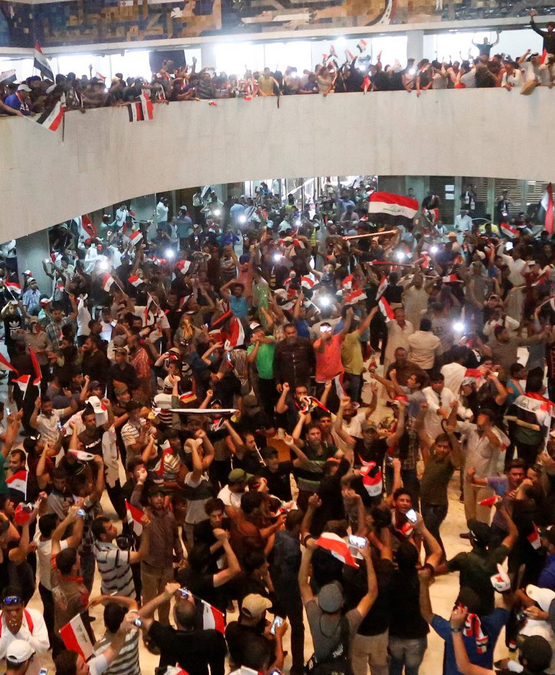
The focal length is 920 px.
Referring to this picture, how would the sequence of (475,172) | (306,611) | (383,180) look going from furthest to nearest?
(383,180)
(475,172)
(306,611)

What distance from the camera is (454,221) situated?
2505 centimetres

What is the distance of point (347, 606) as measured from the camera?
6.17 metres

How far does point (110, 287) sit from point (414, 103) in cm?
810

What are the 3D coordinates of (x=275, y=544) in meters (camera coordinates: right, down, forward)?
(-0.02, 1.48, 6.68)

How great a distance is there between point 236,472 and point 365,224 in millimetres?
13717

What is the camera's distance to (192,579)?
6369mm

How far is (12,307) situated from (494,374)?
9144mm

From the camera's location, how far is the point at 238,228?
944 inches

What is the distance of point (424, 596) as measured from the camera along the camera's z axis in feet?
21.8

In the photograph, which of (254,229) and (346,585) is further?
(254,229)

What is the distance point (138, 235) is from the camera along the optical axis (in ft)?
53.9

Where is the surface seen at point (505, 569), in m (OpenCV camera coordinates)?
(1.71, 1.75, 7.29)

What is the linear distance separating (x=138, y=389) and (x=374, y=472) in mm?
4014

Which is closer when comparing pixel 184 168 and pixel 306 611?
pixel 306 611

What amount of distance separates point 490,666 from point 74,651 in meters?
2.42

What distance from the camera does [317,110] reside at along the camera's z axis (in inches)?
818

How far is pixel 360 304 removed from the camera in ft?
47.5

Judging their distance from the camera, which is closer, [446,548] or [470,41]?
[446,548]

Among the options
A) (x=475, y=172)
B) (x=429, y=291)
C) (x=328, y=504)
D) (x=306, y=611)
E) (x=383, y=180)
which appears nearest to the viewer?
(x=306, y=611)

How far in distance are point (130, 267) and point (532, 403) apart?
10.8 metres

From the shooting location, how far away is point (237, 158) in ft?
69.1

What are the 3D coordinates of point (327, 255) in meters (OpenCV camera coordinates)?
(0.95, -1.62, 18.29)
